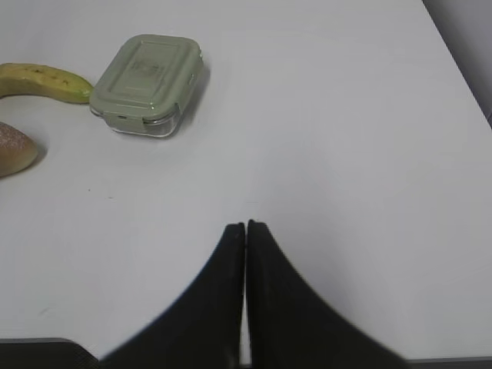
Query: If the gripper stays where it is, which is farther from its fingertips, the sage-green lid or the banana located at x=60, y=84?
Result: The banana
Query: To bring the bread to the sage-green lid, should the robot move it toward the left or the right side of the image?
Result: Right
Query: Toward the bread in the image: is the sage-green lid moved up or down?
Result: Down
